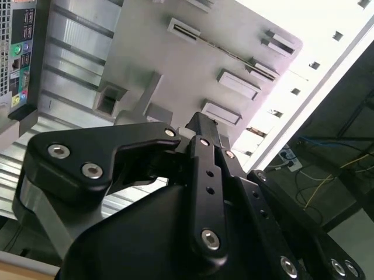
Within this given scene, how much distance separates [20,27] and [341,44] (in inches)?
14.95

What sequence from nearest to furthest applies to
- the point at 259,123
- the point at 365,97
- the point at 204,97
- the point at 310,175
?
the point at 204,97, the point at 259,123, the point at 365,97, the point at 310,175

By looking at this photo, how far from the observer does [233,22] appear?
10.76 inches

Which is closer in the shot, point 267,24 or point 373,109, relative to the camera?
point 267,24

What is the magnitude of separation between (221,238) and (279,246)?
21 mm

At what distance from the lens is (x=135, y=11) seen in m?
0.272

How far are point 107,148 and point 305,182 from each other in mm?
1611

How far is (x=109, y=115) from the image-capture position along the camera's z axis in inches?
12.02

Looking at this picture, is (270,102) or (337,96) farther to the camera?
(337,96)

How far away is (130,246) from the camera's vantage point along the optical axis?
2.40 inches

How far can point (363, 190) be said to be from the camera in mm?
1207

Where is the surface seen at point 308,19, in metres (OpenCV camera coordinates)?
(0.146, -0.142, 0.274)

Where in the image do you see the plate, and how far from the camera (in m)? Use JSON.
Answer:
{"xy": [175, 64], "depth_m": 0.302}

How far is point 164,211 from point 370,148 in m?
1.569

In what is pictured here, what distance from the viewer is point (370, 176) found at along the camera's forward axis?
138.3 cm

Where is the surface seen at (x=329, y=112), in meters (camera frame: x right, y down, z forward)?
(0.733, -0.133, 1.175)

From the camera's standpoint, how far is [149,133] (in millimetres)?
108

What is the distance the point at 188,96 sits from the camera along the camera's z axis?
324 millimetres
